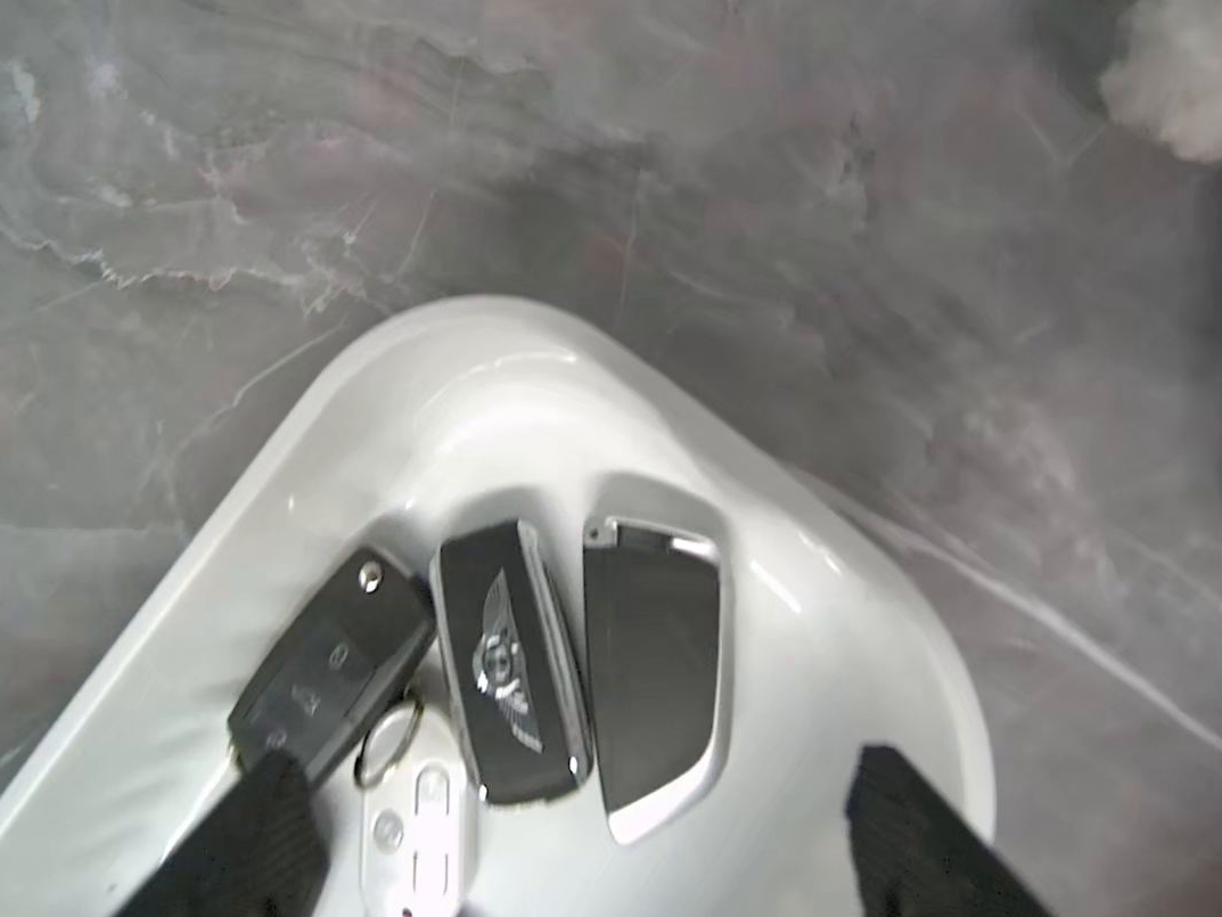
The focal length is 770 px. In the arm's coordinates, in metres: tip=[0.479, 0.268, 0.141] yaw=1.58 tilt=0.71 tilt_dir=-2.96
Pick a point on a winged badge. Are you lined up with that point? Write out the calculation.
Winged badge: pixel (507, 660)
Where the gripper would land if lowered vertically: (614, 671)
Offset right in the picture ~ -0.027 m
Offset up in the picture ~ 0.002 m
Picture right, in the arm's axes = (cos(yaw), sin(yaw)) = (cos(1.58), sin(1.58)) = (-0.009, 1.000)
Picture up, in the arm's axes = (-sin(yaw), cos(yaw)) = (-1.000, -0.009)
Move = offset right * picture right + offset up * picture up = -0.027 * (-0.009, 1.000) + 0.002 * (-1.000, -0.009) = (-0.002, -0.027) m
Target = tip + move = (0.479, 0.268) + (-0.002, -0.027) = (0.477, 0.241) m
Length of the move = sqrt((-0.002)**2 + (-0.027)**2) = 0.027 m
Lined up (within 0.02 m)? 0.027 >= 0.02, so no
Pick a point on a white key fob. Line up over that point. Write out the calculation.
White key fob: pixel (421, 836)
Where the gripper would land if lowered vertically: (614, 671)
Offset right in the picture ~ -0.052 m
Offset up in the picture ~ -0.042 m
Picture right, in the arm's axes = (cos(yaw), sin(yaw)) = (cos(1.58), sin(1.58)) = (-0.009, 1.000)
Picture up, in the arm's axes = (-sin(yaw), cos(yaw)) = (-1.000, -0.009)
Move = offset right * picture right + offset up * picture up = -0.052 * (-0.009, 1.000) + (-0.042) * (-1.000, -0.009) = (0.042, -0.052) m
Target = tip + move = (0.479, 0.268) + (0.042, -0.052) = (0.521, 0.216) m
Length of the move = sqrt(0.042**2 + (-0.052)**2) = 0.067 m
Lined up before the move (within 0.02 m)? 0.067 >= 0.02, so no
